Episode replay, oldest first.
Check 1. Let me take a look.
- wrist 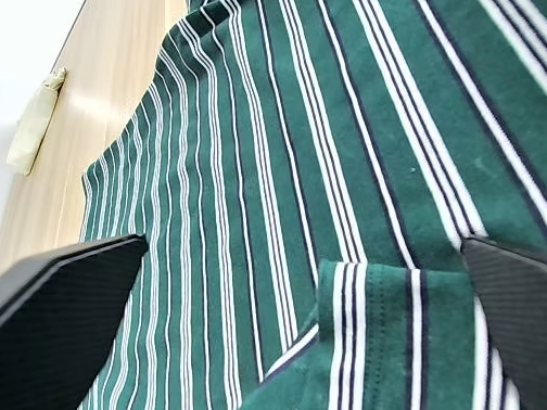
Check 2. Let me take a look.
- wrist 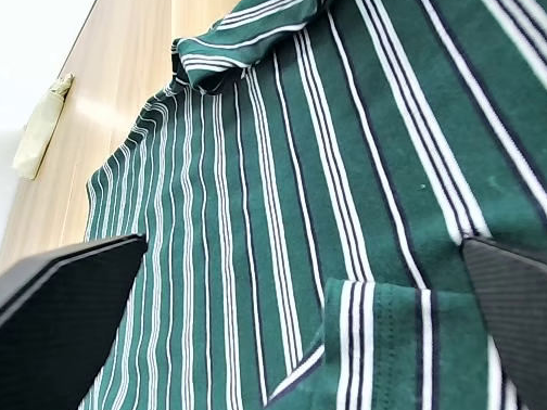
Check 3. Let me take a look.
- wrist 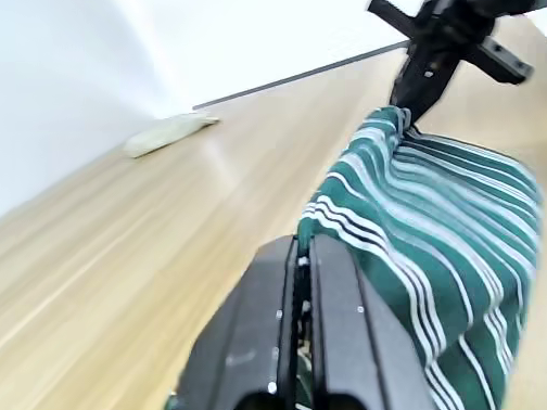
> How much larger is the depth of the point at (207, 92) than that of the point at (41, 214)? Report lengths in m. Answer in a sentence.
Along the optical axis, the point at (207, 92) is offset behind the point at (41, 214) by 0.375m.
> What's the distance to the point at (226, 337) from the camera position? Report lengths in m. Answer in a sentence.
The point at (226, 337) is at a depth of 0.065m.
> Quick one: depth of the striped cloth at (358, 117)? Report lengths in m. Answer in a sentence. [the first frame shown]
The striped cloth at (358, 117) is at a depth of 0.141m.
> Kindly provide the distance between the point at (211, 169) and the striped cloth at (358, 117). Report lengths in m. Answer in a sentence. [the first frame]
The distance from the point at (211, 169) to the striped cloth at (358, 117) is 0.112m.
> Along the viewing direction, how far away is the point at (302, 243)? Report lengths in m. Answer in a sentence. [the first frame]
The range from the camera to the point at (302, 243) is 0.148m.
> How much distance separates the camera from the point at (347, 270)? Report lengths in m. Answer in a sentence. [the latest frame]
The point at (347, 270) has a depth from the camera of 0.074m.
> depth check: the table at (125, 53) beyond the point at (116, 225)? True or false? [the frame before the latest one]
true
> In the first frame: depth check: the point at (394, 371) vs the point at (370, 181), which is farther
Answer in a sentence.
Between the point at (394, 371) and the point at (370, 181), the more distant from the lens is the point at (370, 181).
